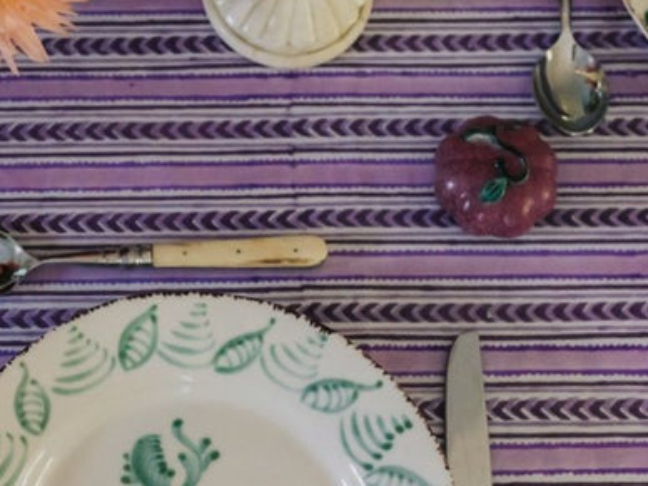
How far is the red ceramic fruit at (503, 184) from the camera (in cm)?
71.6
